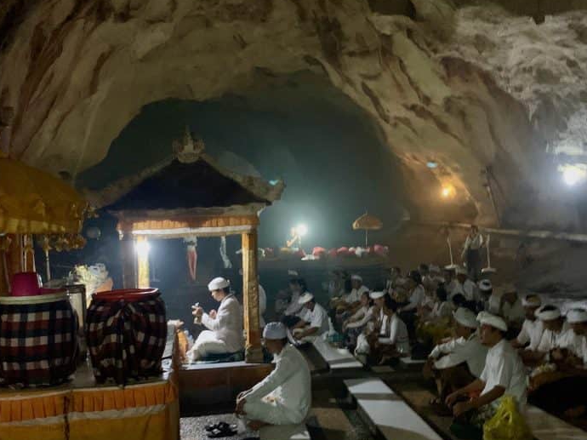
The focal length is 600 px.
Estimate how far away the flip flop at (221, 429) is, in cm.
760.9
